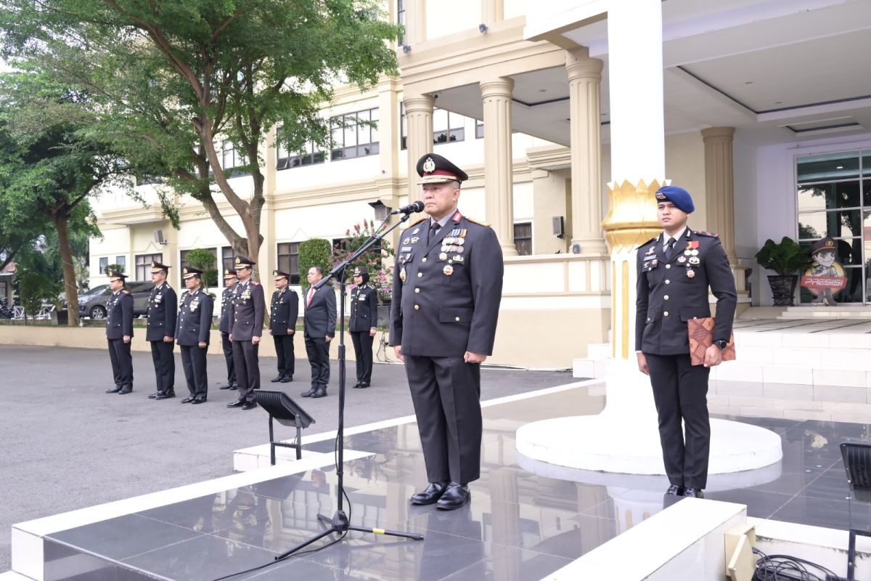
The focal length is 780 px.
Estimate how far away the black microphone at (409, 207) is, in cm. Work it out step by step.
Edges: (390, 212), (424, 205)
Real size across the view ≈ 17.6 cm
Size in the image = √((424 - 390)² + (212 - 205)²) = 35 px
Distance = focal length × real size / size in the image = 780 × 17.6 / 35 = 392.2 cm
